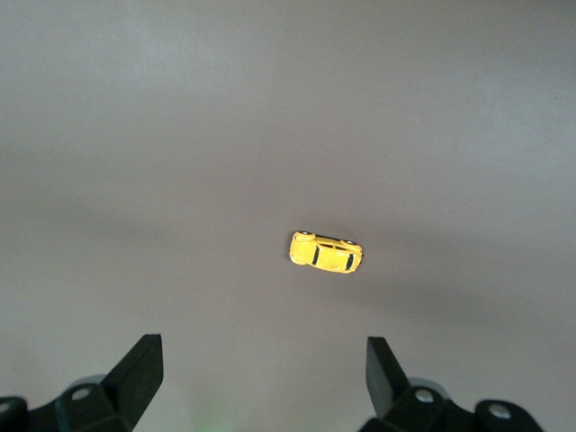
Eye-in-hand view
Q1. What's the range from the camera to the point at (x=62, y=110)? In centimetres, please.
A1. 49.1 cm

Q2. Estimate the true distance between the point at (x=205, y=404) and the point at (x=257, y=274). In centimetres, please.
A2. 26.2 cm

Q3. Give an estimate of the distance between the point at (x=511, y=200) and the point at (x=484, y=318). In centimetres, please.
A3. 18.8 cm

